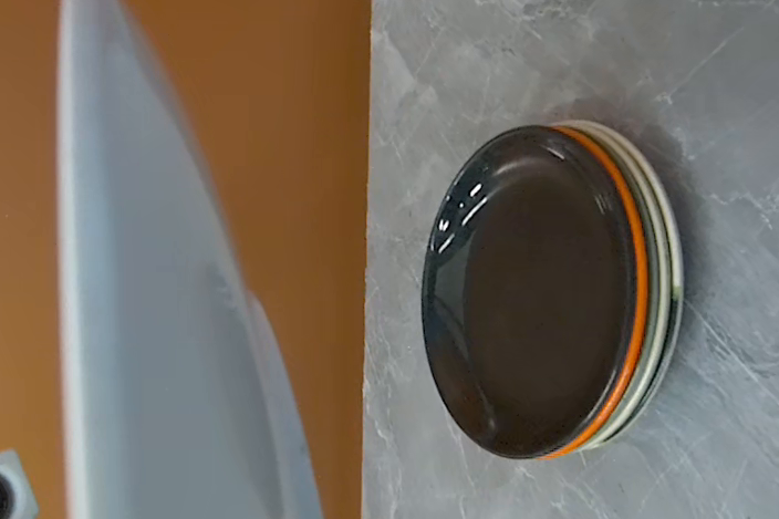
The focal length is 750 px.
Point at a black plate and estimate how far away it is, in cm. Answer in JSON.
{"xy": [527, 273], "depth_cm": 37.7}
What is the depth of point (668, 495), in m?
0.329
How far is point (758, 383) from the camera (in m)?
0.289
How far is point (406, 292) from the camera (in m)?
0.561
